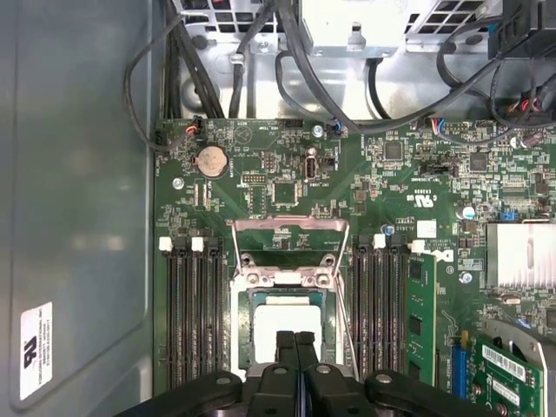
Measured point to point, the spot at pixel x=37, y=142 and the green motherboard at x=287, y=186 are 0.145 m apart.
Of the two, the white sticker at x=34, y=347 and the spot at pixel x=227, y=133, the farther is the spot at pixel x=227, y=133.
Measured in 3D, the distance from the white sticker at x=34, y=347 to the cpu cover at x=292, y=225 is 0.151 m.
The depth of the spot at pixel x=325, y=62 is 0.249 m.
